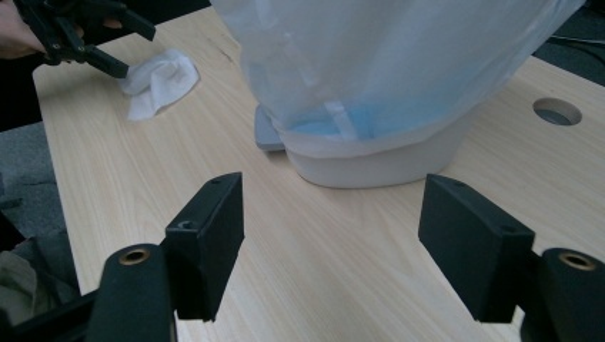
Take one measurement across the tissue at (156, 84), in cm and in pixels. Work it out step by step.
True span ≈ 10.0 cm
Opposite edges: (130, 97), (194, 67)
Span in the image = √((194 - 130)² + (97 - 67)²) = 71 px
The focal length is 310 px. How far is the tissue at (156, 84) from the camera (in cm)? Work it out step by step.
Depth = focal length · true span / span in the image = 310 · 10.0 / 71 = 43.7 cm
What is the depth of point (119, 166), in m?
0.355
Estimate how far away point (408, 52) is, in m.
0.178
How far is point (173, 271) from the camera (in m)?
0.070
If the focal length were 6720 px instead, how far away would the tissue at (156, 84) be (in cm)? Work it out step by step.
Depth = focal length · true span / span in the image = 6720 · 10.0 / 71 = 946.5 cm
